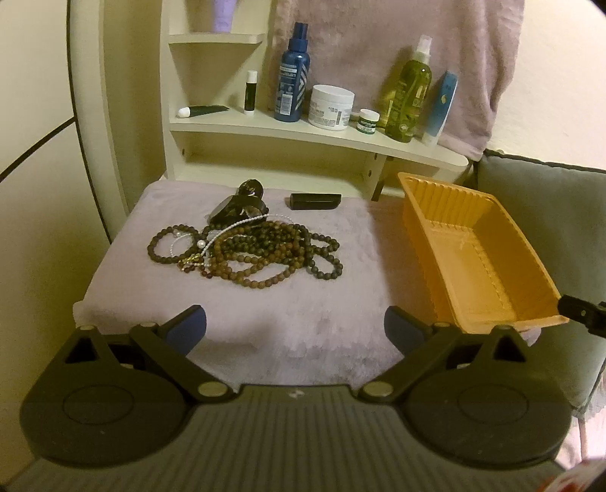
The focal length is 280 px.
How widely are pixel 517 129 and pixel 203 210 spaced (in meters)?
0.65

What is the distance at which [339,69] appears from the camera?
14.61 inches

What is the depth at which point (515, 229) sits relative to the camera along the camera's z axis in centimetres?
33.3

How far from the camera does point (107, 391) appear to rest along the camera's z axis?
0.05 m

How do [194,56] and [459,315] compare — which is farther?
[194,56]

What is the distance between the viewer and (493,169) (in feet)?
1.40

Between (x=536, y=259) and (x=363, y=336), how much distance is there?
27.2 centimetres

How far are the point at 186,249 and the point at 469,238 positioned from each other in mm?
425

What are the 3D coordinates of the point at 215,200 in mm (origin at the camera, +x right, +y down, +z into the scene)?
(-113, -56, 379)

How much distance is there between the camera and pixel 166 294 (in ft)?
0.86

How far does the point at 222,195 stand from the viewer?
0.39 metres

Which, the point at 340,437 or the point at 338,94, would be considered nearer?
the point at 340,437

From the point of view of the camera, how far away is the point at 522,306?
0.975 feet

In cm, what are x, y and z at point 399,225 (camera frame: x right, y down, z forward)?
(15.0, -2.3, 40.2)

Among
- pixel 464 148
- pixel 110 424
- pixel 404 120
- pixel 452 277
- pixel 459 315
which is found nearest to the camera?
pixel 110 424

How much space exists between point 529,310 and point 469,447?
38.3 centimetres

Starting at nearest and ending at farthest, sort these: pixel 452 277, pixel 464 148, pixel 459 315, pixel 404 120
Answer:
pixel 459 315, pixel 452 277, pixel 404 120, pixel 464 148

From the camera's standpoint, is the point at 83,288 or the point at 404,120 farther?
the point at 83,288

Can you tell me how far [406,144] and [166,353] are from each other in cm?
43.5

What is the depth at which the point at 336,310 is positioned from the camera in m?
0.28

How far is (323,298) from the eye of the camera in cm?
28.9

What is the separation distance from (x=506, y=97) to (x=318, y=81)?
0.40 metres

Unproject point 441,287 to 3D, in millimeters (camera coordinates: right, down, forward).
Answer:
(150, 48, 267)
